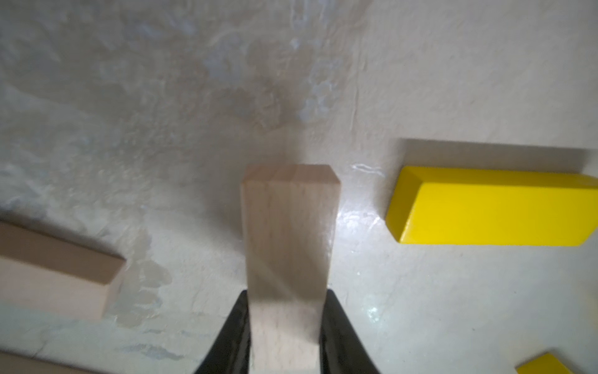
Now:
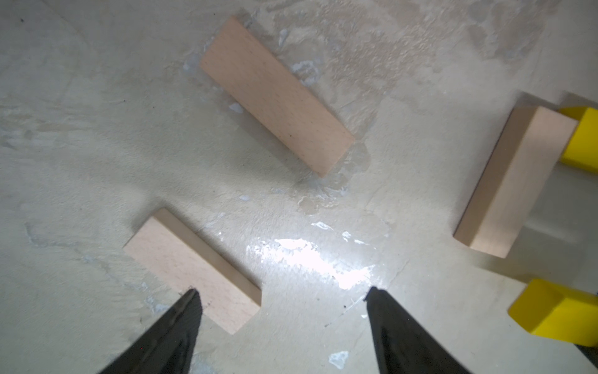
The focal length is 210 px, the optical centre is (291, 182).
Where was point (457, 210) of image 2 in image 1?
hidden
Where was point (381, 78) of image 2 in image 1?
[126, 192]
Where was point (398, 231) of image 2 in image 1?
hidden
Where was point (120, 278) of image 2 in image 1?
out of view
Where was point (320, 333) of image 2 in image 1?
out of view
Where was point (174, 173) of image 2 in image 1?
out of view
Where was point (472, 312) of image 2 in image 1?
hidden
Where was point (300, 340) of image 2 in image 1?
out of view
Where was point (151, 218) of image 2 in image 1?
out of view
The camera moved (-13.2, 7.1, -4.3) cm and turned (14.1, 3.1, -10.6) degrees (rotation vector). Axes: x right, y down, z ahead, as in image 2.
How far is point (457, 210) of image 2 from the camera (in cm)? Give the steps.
Same point in image 1: hidden, so can't triangulate
Depth by eye ≈ 14.9 cm
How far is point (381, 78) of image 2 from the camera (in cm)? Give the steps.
Same point in image 1: (126, 192)
Lens distortion: small, but non-square pixels can throw off triangulation
Depth by eye ≈ 12.7 cm
